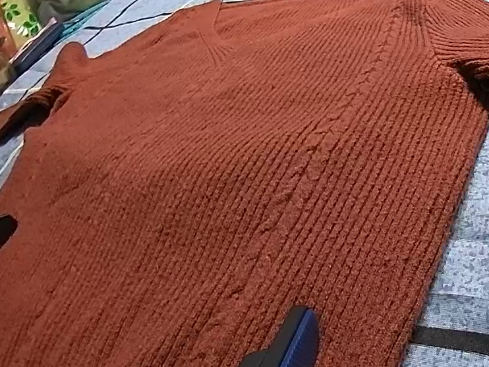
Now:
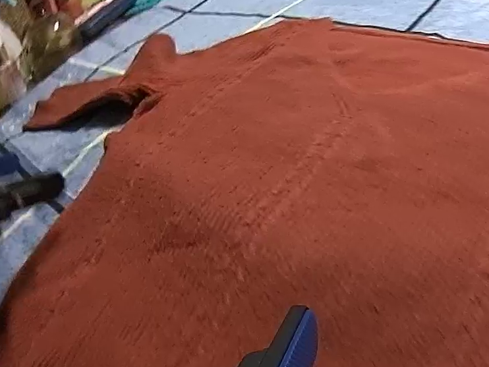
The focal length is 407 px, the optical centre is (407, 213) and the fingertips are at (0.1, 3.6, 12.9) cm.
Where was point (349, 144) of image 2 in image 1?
[215, 85]
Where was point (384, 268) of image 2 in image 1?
[220, 163]
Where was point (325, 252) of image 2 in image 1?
[172, 162]
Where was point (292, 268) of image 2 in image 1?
[144, 180]
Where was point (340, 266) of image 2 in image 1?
[182, 169]
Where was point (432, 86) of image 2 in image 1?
[300, 27]
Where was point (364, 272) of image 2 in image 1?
[202, 169]
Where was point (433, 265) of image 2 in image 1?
[266, 151]
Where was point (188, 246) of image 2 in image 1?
[73, 189]
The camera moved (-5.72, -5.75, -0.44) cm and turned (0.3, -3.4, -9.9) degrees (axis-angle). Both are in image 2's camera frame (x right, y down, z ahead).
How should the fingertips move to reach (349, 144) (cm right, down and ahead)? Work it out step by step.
In image 1: (215, 85)
Lens distortion: too large to triangulate
Depth ≈ 23.8 cm
Right of the camera = (x - centre x) × depth / focal length = (349 - 407) × 23.8 / 407 = -3.4 cm
Down from the camera = (y - centre y) × depth / focal length = (144 - 213) × 23.8 / 407 = -4.0 cm
Offset = (right, down, depth) - fingertips = (-3.4, -4.0, 23.8) - (0.1, 3.6, 12.9) = (-3.5, -7.6, 10.9) cm
Between the fingers? no
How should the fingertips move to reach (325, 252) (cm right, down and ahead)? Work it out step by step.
In image 1: (172, 162)
Lens distortion: too large to triangulate
Depth ≈ 17.6 cm
Right of the camera = (x - centre x) × depth / focal length = (325 - 407) × 17.6 / 407 = -3.5 cm
Down from the camera = (y - centre y) × depth / focal length = (252 - 213) × 17.6 / 407 = 1.7 cm
Offset = (right, down, depth) - fingertips = (-3.5, 1.7, 17.6) - (0.1, 3.6, 12.9) = (-3.6, -1.9, 4.7) cm
Between the fingers? no
